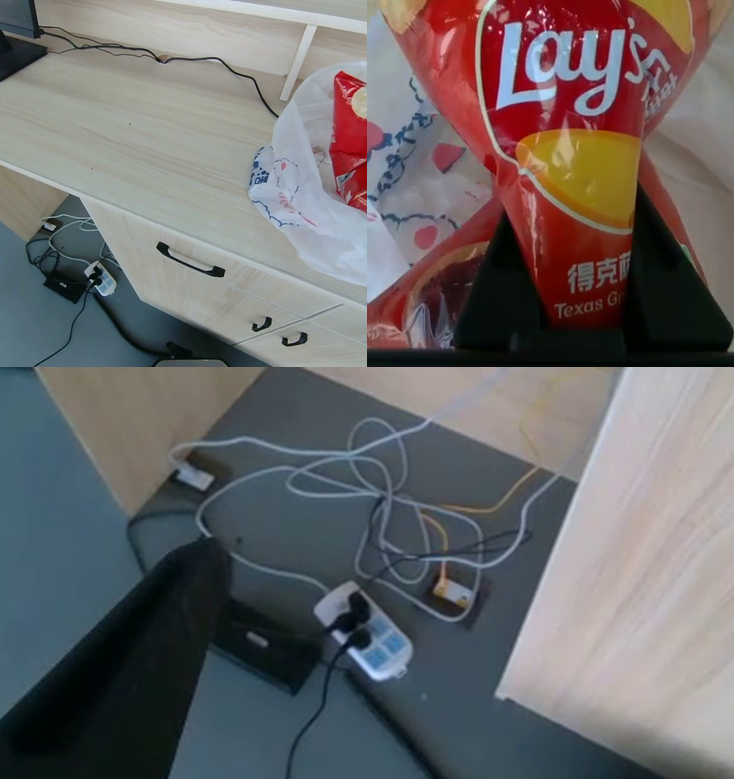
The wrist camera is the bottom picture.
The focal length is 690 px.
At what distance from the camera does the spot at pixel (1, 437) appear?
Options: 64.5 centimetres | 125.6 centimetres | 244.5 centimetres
125.6 centimetres
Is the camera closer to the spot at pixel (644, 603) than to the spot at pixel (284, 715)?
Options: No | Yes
Yes
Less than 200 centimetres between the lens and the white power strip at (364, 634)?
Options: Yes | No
Yes
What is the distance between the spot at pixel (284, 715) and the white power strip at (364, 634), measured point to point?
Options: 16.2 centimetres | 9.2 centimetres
16.2 centimetres
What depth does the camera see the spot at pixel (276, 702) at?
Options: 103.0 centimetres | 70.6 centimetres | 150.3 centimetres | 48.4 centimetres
103.0 centimetres
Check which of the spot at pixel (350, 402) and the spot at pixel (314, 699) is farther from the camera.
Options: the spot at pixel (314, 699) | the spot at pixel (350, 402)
the spot at pixel (350, 402)
